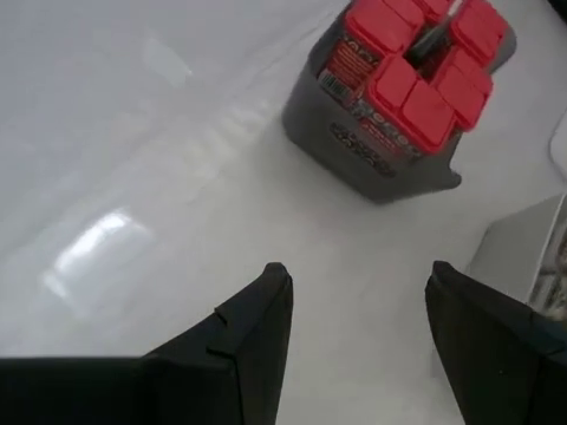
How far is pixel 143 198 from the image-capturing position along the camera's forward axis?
0.271 meters

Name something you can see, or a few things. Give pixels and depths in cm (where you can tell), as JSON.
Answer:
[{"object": "dark tray", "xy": [431, 177], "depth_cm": 26.3}, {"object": "red boxy containers", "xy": [415, 71]}]

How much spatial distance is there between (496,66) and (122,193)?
318 millimetres

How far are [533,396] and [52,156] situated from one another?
0.283 meters

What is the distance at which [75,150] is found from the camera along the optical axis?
0.265 metres

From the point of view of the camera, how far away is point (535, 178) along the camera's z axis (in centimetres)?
41.3

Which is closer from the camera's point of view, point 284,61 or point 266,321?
point 266,321

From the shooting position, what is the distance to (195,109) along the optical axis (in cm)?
29.8

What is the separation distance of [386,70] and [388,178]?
0.080m

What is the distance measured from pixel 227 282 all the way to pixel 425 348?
0.592 feet

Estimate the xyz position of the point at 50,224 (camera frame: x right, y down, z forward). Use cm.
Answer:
(-14.3, 0.8, 25.0)

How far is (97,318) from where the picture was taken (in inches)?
9.72

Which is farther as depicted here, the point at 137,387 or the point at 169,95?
the point at 169,95

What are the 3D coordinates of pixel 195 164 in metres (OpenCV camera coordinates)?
(-0.064, -0.035, 0.289)

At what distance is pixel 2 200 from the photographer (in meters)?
0.246

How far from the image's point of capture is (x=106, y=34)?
11.39 inches

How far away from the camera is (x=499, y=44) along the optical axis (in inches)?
12.07

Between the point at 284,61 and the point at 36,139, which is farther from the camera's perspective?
the point at 284,61
